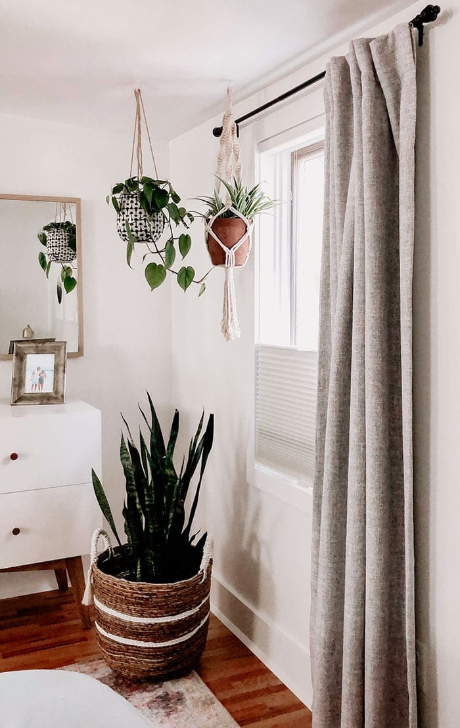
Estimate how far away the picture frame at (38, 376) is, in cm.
304.9
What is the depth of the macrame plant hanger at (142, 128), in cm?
289.6
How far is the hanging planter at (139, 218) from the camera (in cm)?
262.7
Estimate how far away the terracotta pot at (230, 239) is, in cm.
241.4
